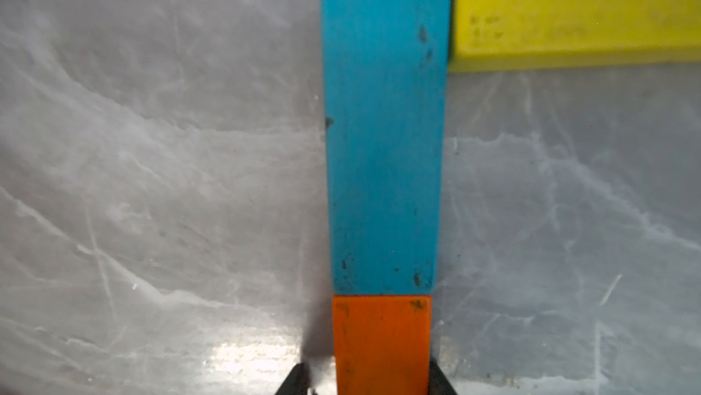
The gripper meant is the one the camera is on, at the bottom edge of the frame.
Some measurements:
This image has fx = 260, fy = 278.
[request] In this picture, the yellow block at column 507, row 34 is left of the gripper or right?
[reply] right
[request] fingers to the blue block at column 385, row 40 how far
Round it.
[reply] 10 centimeters
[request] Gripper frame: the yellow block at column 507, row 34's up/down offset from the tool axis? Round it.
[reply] up 10 centimeters
